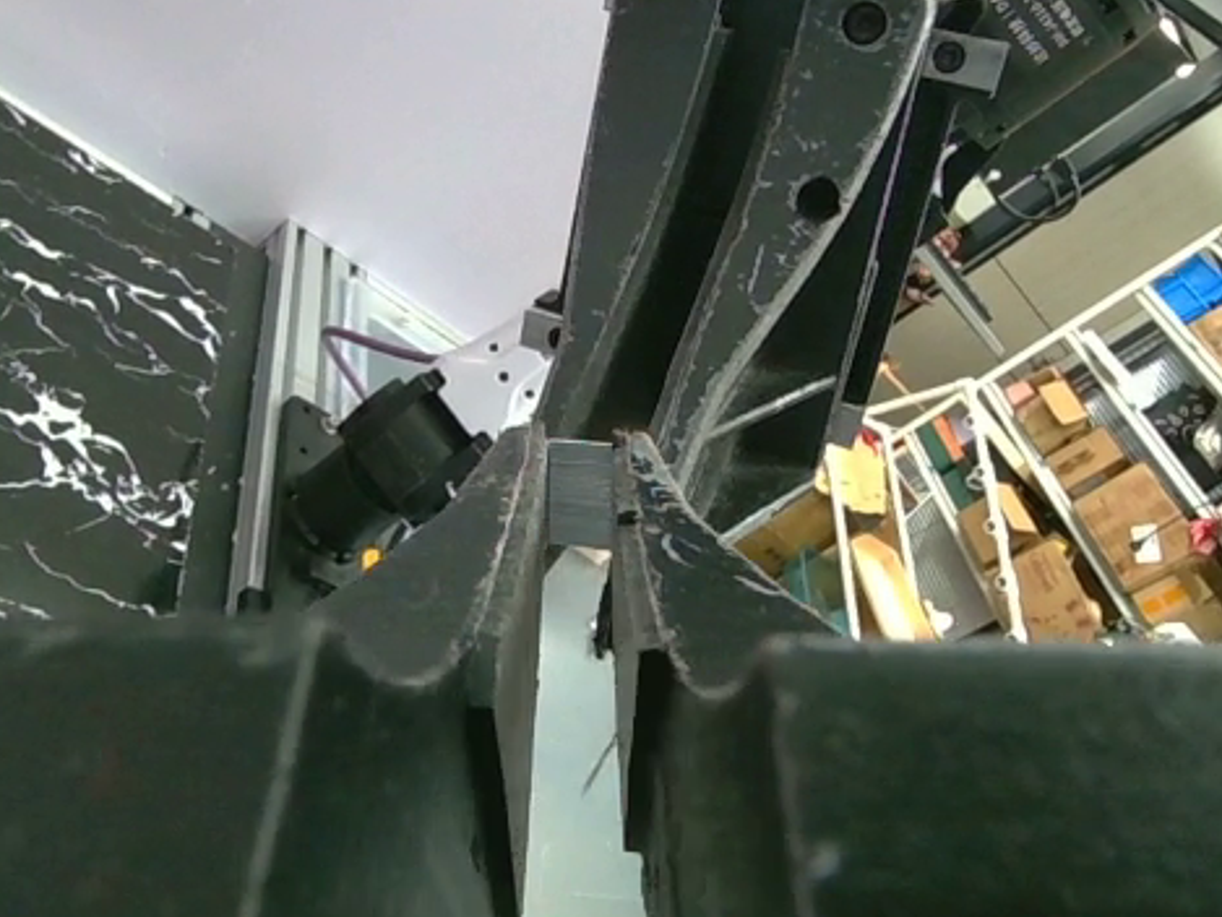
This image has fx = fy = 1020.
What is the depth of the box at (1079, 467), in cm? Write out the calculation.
Real size ≈ 25.3 cm
Endpoints: (1058, 479), (1117, 446)
Apparent size = sqrt((1117 - 1058)^2 + (479 - 446)^2) = 68 px
Depth = focal length * real size / apparent size = 1020 * 25.3 / 68 = 379.5 cm
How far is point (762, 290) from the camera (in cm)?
17.1
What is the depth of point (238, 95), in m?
0.800
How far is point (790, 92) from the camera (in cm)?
18.1
